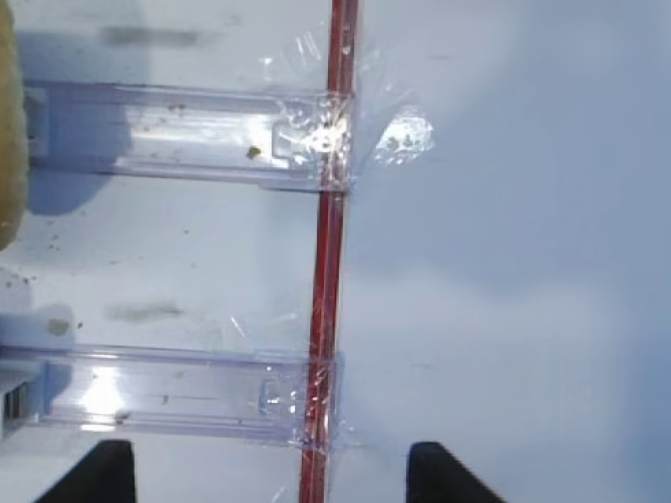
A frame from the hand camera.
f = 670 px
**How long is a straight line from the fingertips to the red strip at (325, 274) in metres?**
0.167

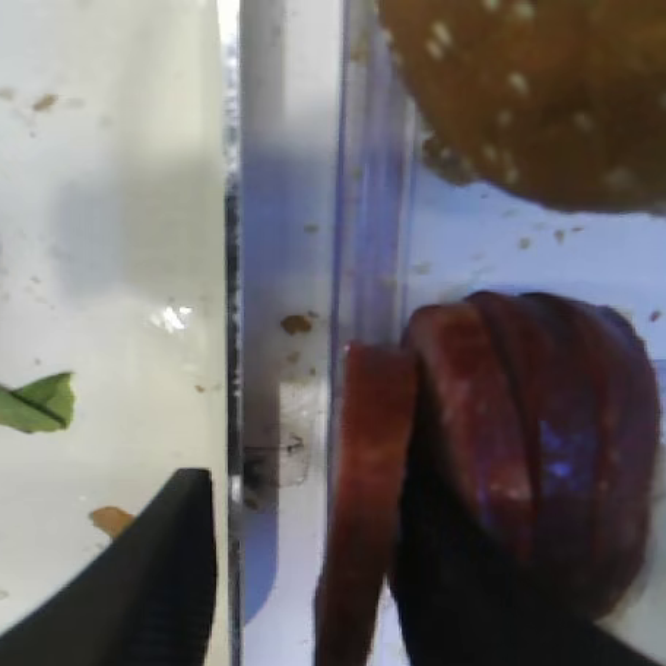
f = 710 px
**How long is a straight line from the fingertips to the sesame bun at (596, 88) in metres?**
0.079

